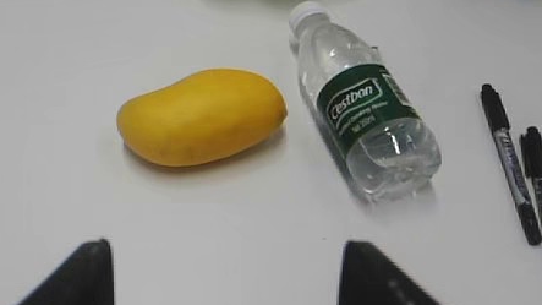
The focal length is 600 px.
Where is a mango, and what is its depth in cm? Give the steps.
Location: (202, 115)
Endpoints: (128, 149), (277, 89)
Size in pixels = sqrt((277 - 128)^2 + (149 - 89)^2) = 161 px
True size ≈ 11.3 cm
Distance = focal length * true size / size in pixels = 600 * 11.3 / 161 = 42.1 cm
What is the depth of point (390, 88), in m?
0.412
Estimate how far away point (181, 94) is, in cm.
41.2
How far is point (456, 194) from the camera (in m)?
0.422
